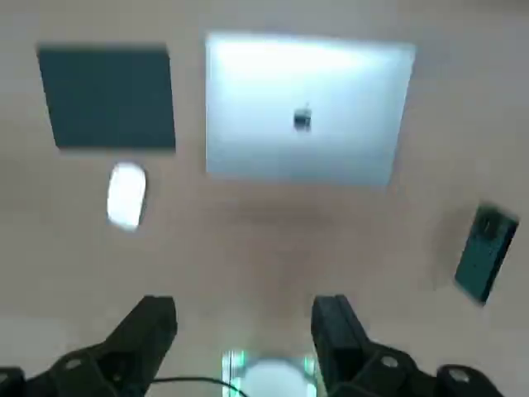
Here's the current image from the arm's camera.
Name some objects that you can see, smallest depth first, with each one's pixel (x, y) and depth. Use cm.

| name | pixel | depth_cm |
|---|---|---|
| silver laptop | [287, 108] | 49.8 |
| white computer mouse | [127, 184] | 54.3 |

